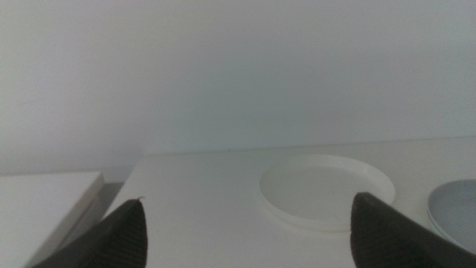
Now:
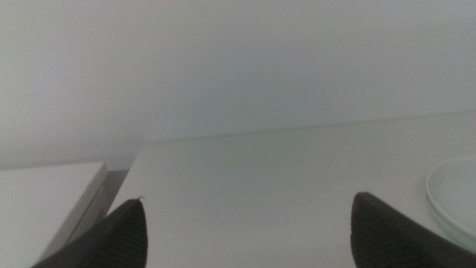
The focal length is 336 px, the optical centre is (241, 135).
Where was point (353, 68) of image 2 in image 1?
[354, 89]
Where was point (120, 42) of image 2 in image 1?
[126, 54]
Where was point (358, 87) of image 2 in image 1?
[358, 109]
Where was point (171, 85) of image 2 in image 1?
[173, 98]
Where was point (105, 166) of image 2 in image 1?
[102, 176]
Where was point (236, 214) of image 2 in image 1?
[232, 227]
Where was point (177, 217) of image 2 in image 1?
[172, 227]
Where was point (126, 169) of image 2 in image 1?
[122, 181]
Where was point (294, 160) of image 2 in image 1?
[294, 177]
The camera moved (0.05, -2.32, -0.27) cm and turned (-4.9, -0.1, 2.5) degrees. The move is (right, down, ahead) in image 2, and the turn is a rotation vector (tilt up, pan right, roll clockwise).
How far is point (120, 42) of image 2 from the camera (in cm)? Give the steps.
Same point in image 1: (126, 54)
Lens distortion: small
Without the rotation = (126, 54) rotated by (4.9, 0.1, -2.5) degrees = (120, 28)
Shift in y = 28 − 42 = -14 px
Pixels from centre = 28 − 135 = -107 px
Depth = (focal length × move down − pixels from centre × move ahead) / shift = (336 × (-2.32) − (-107) × (-0.27)) / (-14) = (-779.52 − 28.89) / (-14) = -808.41 / (-14) = 57.7 cm
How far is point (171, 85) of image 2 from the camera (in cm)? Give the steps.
Same point in image 1: (173, 98)
Lens distortion: small
Without the rotation = (173, 98) rotated by (4.9, 0.1, -2.5) degrees = (171, 72)
Shift in y = 72 − 85 = -13 px
Pixels from centre = 72 − 135 = -63 px
Depth = (focal length × move down − pixels from centre × move ahead) / shift = (336 × (-2.32) − (-63) × (-0.27)) / (-13) = (-779.52 − 17.01) / (-13) = -796.53 / (-13) = 61.3 cm
